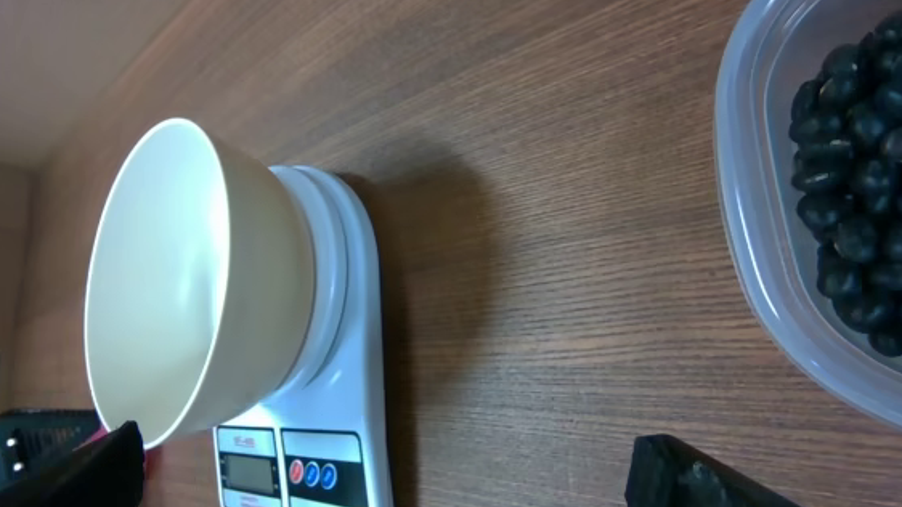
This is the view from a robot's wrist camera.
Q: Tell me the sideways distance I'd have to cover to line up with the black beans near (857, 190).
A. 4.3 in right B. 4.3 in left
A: A
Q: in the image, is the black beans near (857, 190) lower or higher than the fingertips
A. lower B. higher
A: B
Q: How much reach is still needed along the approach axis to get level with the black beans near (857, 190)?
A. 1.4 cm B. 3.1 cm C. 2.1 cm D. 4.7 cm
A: D
